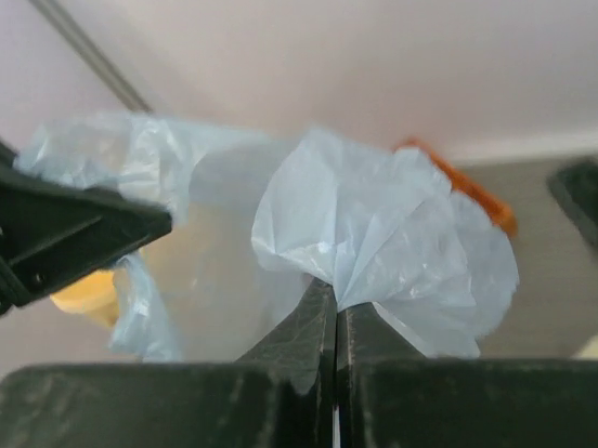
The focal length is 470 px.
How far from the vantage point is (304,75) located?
80.2 centimetres

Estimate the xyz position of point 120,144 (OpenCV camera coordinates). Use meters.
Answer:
(-0.099, -0.045, 0.275)

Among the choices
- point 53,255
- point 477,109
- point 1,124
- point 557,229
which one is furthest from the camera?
point 1,124

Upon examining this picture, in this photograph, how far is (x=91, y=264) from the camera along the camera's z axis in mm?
268

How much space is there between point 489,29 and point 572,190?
25.6 centimetres

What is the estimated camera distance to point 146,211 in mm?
268

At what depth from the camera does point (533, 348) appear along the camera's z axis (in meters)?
0.547

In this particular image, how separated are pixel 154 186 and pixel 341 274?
0.569 feet

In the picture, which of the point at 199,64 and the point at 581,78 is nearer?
the point at 581,78

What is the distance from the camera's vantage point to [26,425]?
33mm

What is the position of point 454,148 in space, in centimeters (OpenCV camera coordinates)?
(27.8, -13.4, 81.3)

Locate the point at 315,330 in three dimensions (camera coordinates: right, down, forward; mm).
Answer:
(4, 22, 96)

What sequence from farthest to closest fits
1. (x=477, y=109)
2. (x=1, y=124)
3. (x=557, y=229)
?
1. (x=1, y=124)
2. (x=477, y=109)
3. (x=557, y=229)

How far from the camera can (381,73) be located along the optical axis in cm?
74.3

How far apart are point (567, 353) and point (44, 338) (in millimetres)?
806

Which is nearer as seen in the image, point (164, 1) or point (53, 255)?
point (53, 255)

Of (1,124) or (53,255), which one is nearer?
(53,255)

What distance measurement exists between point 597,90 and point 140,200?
0.661 metres

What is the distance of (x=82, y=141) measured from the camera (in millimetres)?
272

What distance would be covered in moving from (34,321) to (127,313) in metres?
0.658

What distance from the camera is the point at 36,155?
0.267 m

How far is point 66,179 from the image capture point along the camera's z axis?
266mm

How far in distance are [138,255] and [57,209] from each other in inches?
1.84
